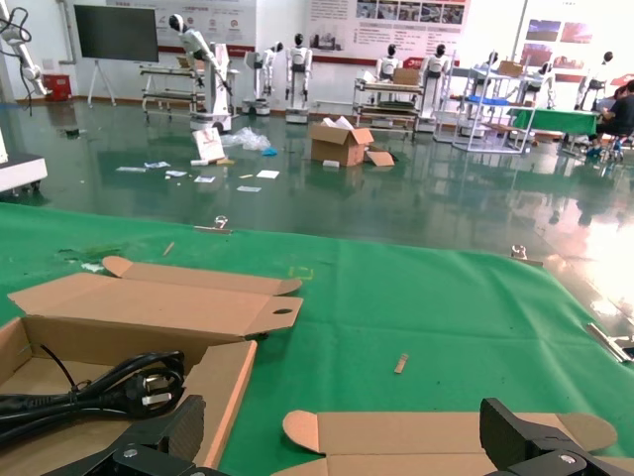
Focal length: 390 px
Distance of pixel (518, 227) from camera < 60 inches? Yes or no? no
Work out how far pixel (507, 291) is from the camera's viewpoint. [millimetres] ~608 millimetres
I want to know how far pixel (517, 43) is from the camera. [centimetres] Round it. ~509 centimetres
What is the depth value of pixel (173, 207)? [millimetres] ~2869 millimetres
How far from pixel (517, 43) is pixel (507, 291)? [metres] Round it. ~5.73 metres
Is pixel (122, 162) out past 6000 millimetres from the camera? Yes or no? no
